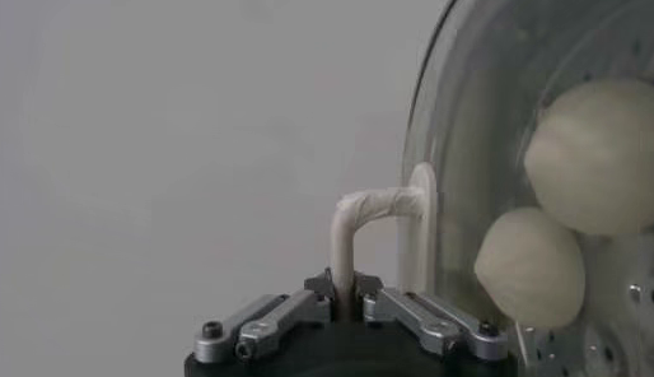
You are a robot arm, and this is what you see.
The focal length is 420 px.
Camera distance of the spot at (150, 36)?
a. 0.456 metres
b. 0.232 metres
a
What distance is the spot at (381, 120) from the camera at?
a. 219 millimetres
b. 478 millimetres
b
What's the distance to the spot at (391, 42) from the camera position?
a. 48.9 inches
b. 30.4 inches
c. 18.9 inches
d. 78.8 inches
c
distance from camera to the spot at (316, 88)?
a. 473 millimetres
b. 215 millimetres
a
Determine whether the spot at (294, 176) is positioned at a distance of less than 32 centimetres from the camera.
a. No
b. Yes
a
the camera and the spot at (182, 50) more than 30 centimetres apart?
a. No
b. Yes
b
